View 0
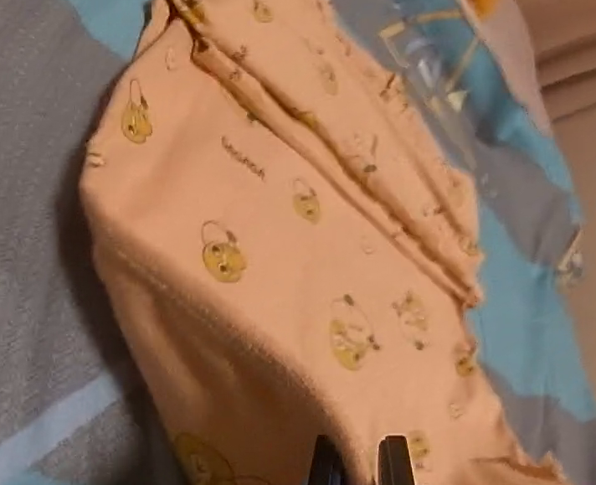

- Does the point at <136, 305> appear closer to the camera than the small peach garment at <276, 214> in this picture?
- Yes.
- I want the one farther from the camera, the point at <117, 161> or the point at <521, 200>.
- The point at <521, 200>.
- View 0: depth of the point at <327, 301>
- 0.260 m.
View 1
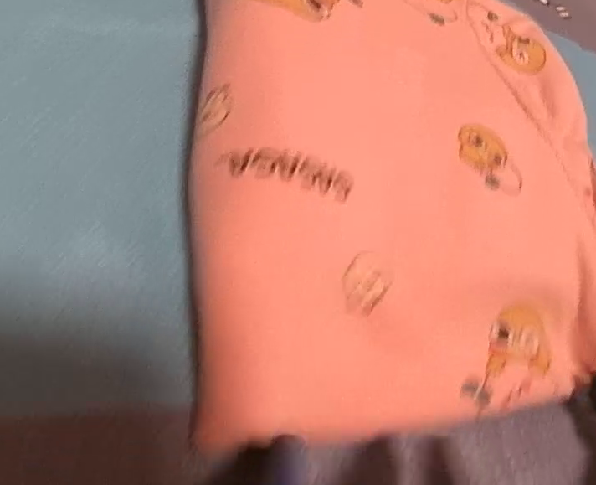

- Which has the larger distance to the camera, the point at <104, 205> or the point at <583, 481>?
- The point at <583, 481>.
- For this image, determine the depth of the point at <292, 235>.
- 0.119 m.
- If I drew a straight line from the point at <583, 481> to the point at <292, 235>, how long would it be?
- 0.134 m.
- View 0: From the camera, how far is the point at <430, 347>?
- 0.338 m.
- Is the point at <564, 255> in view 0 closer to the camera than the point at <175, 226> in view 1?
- No.
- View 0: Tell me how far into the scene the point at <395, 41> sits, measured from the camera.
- 0.536 m.
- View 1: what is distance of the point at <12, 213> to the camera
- 0.110 m.
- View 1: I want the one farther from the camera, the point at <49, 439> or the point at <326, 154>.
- The point at <326, 154>.
